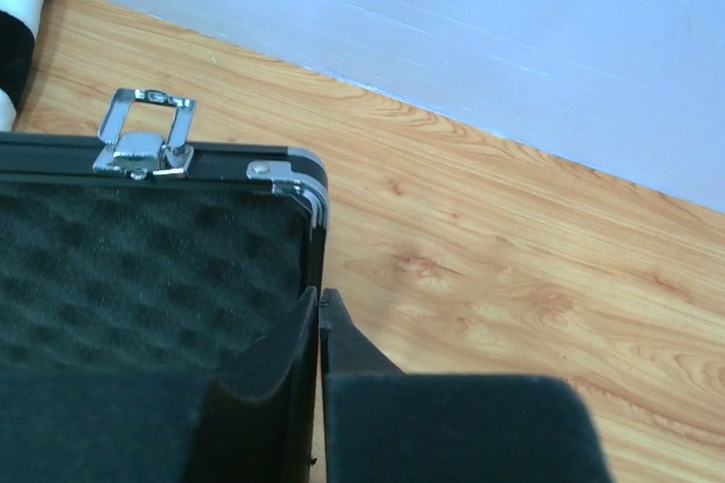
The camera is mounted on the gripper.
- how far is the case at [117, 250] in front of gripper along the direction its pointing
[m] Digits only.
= 0.03
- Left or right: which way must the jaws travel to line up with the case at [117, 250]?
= left
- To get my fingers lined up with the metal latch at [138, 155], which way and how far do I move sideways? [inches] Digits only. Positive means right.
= -2
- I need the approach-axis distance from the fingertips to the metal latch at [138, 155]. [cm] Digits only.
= 2
